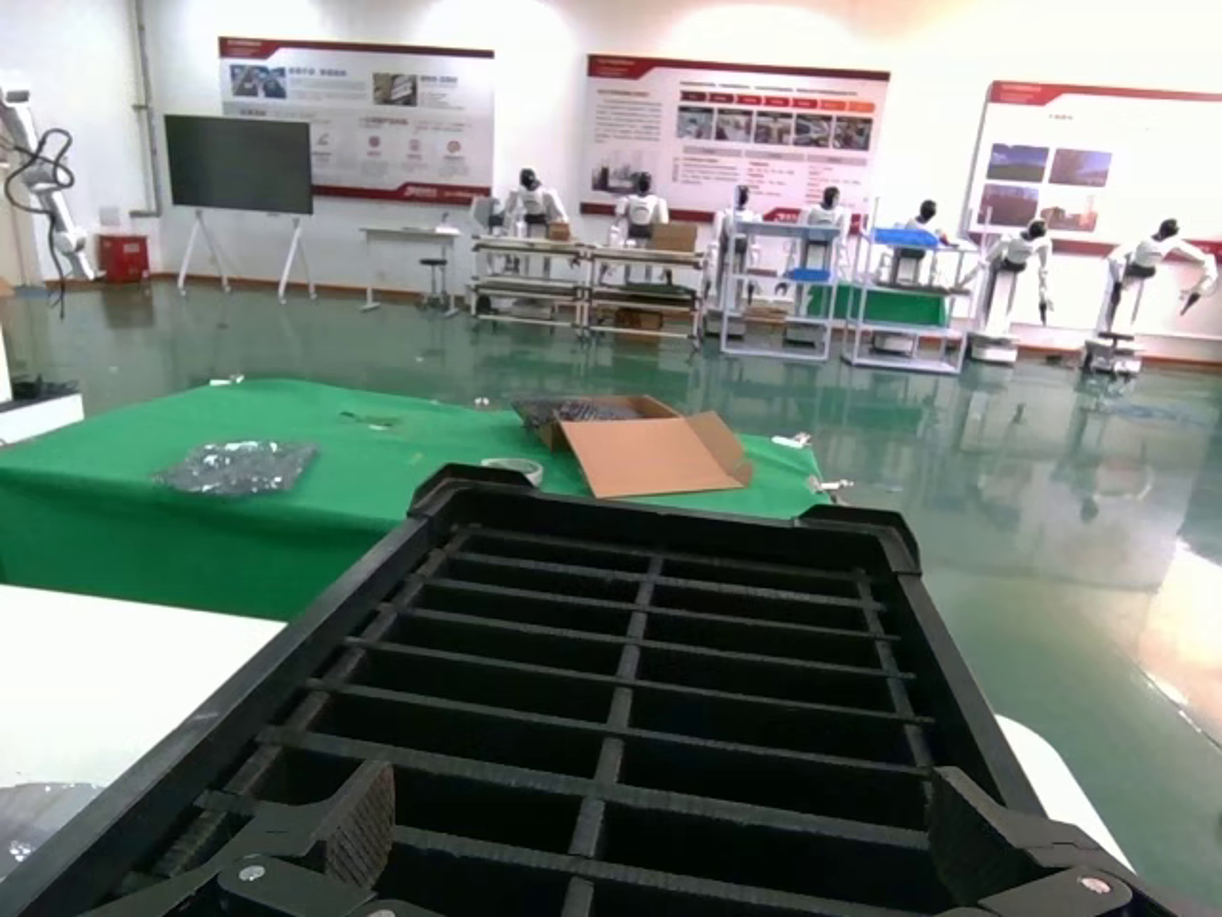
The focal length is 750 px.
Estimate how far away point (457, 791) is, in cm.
30.6
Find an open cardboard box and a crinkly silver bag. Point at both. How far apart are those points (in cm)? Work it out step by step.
Open cardboard box: pixel (642, 447), depth ~ 104.6 cm
Crinkly silver bag: pixel (239, 465), depth ~ 88.8 cm
Offset across the image ~ 48.7 cm
Depth offset = 104.6 - 88.8 = 15.8 cm
Distance = sqrt(offset across the image**2 + depth offset**2) = sqrt(48.7**2 + 15.8**2) = 51.2 cm
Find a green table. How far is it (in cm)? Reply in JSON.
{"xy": [117, 476], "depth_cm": 86.7}
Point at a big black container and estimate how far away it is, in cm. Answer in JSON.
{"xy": [629, 669], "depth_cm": 38.8}
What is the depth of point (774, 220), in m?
5.857
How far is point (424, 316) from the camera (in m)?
6.319
